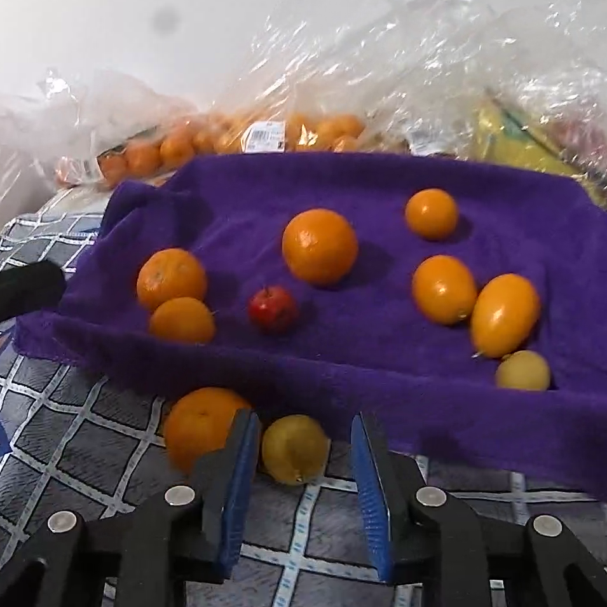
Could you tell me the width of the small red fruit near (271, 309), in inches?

0.9 in

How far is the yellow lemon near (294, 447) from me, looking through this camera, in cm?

14.3 cm

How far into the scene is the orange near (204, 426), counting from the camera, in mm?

145 mm

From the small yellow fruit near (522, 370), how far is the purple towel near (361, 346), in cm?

8.0 cm

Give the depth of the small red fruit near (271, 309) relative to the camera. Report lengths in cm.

19.8 cm

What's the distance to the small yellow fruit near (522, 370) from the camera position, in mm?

148 mm

